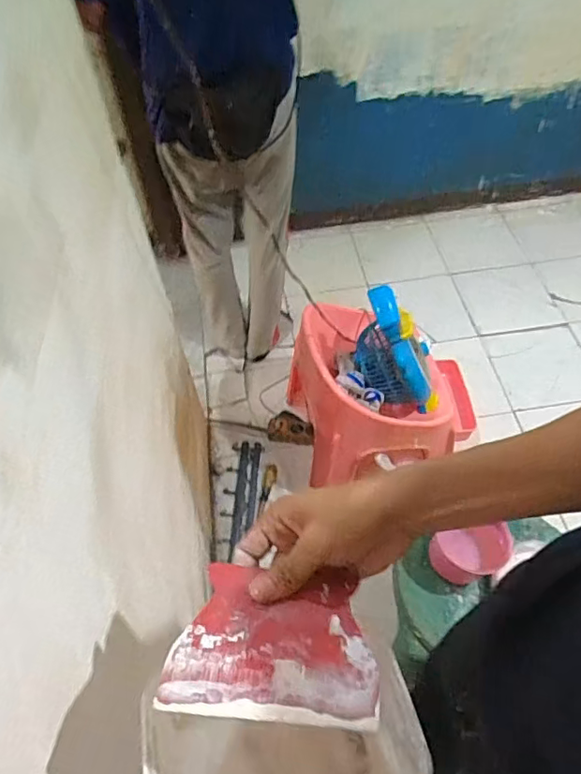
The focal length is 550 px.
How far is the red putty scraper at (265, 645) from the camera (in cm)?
34.7
